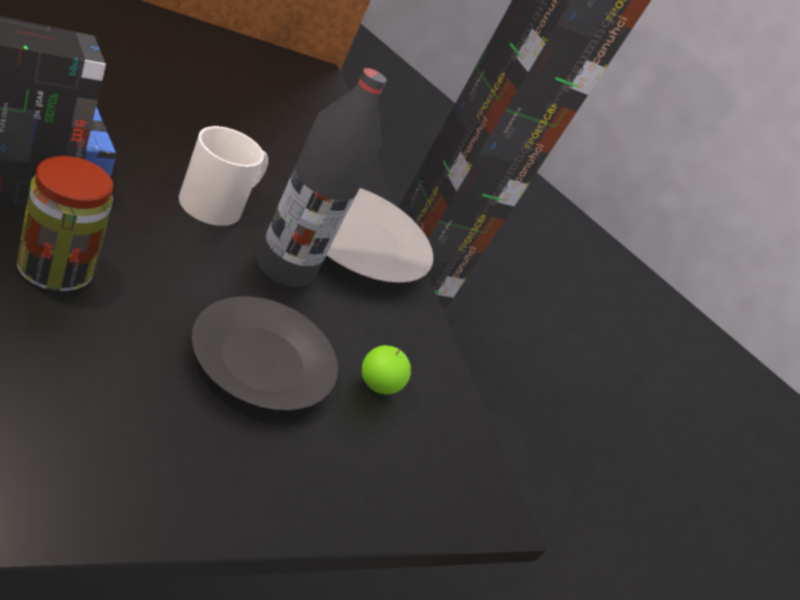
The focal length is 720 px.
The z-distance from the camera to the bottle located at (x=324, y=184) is 35.8 inches.
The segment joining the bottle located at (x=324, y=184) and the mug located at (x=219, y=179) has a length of 6.7 inches.
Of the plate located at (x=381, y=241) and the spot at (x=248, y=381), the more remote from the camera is the plate located at (x=381, y=241).
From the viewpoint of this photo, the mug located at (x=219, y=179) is 38.8 inches away.
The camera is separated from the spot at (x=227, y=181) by 39.0 inches.
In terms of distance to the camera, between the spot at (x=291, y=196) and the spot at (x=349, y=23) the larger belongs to the spot at (x=349, y=23).
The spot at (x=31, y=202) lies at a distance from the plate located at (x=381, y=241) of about 22.2 inches.
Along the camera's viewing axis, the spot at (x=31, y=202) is 29.7 inches out.
